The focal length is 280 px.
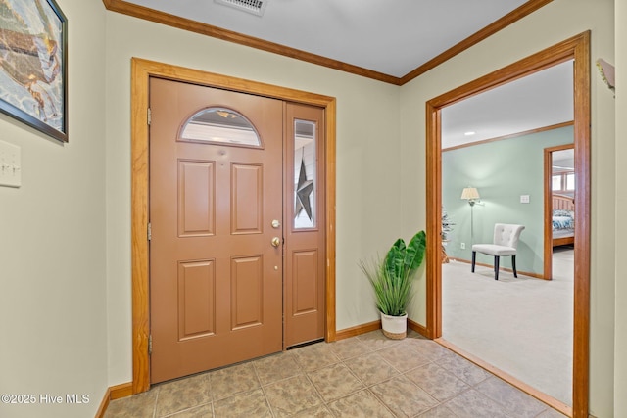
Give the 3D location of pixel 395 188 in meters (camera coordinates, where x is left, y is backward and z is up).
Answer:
(-0.81, -2.75, 0.20)

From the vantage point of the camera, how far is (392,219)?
2.74 metres

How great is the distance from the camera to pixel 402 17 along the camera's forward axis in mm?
1870

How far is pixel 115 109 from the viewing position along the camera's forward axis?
172 cm

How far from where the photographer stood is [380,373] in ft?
6.45

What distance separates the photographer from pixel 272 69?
7.20 feet

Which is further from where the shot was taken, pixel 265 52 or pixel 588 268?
pixel 265 52

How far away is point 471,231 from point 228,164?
17.7 feet

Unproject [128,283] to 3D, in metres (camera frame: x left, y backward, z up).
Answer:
(1.17, -1.76, -0.47)

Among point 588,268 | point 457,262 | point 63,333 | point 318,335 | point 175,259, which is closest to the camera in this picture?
point 63,333

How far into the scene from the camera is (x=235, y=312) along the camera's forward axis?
6.84 feet

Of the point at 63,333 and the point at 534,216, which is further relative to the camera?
the point at 534,216

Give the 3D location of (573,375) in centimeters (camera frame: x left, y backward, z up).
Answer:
(-147, -157, -94)

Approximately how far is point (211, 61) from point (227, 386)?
2238 millimetres

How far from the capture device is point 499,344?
2391 millimetres

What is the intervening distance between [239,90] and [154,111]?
601mm

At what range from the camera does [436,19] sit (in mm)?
1888

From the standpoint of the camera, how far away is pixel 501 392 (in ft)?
5.82

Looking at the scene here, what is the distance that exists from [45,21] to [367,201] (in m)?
2.25

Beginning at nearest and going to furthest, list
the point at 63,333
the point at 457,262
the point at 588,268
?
the point at 63,333
the point at 588,268
the point at 457,262

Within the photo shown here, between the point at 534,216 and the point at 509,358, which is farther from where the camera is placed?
the point at 534,216

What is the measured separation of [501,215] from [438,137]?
3.67m

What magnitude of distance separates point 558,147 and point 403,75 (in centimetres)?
337
